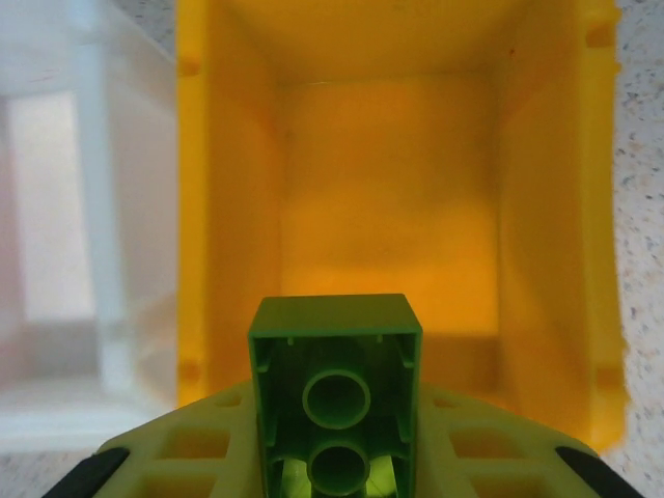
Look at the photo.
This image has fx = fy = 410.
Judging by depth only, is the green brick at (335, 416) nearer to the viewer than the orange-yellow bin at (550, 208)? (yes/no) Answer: yes
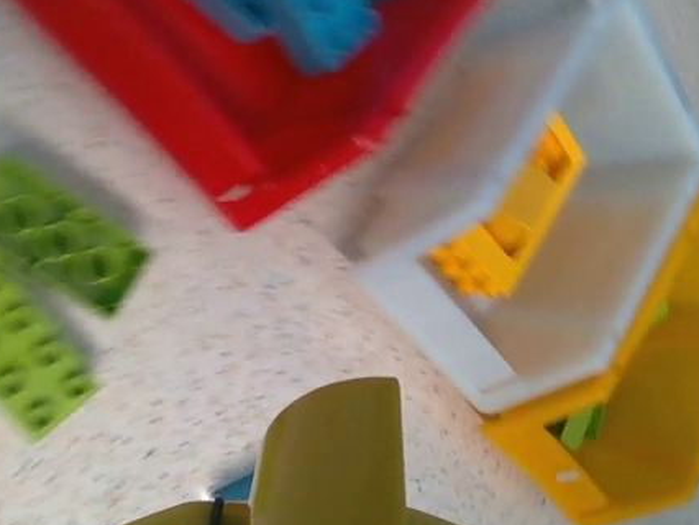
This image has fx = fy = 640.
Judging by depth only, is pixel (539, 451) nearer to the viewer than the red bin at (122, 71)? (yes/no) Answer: no
